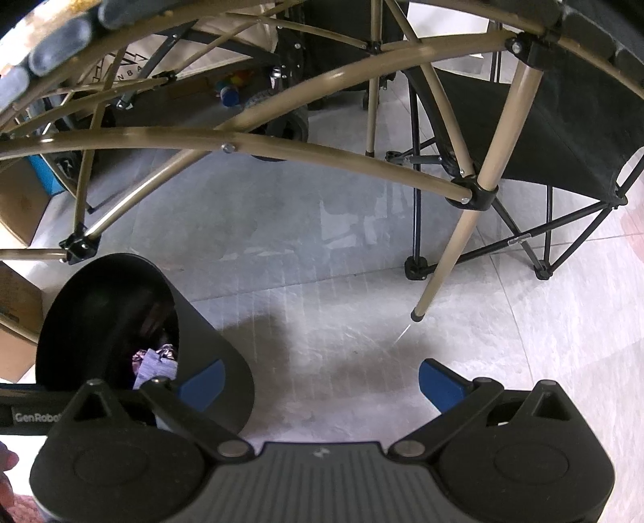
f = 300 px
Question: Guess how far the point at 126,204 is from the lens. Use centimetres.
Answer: 20.5 cm.

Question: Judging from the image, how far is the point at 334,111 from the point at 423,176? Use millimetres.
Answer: 741 mm.

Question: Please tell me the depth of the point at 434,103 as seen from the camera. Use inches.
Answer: 14.0 in.

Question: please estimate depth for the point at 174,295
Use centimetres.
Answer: 23.7 cm.

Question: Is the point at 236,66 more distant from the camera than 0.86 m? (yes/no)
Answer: No.

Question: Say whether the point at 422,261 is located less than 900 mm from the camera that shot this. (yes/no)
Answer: Yes.

